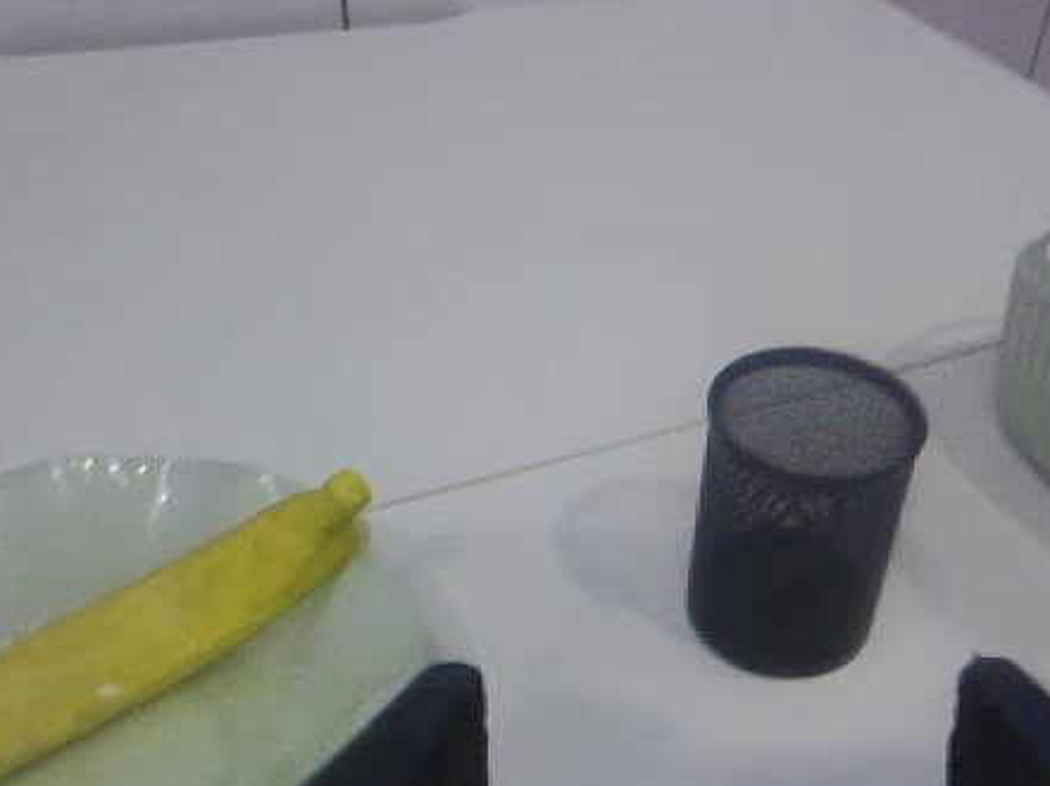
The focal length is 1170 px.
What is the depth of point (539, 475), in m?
0.545
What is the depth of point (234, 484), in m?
0.445
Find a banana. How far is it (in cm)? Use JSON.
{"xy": [36, 694], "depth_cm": 38.6}
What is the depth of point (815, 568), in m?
0.429
